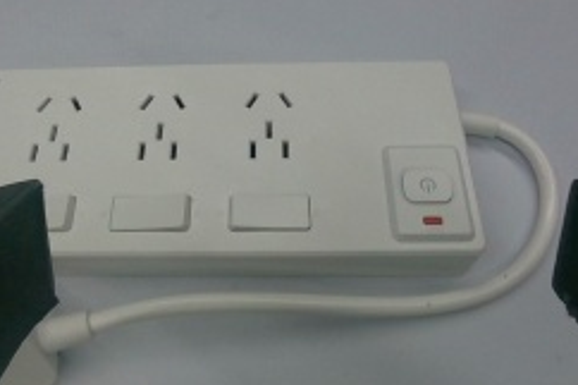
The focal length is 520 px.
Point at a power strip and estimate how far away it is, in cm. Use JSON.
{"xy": [220, 170], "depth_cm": 20.1}
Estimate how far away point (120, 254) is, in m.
0.189
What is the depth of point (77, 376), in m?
0.192
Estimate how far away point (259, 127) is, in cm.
20.9
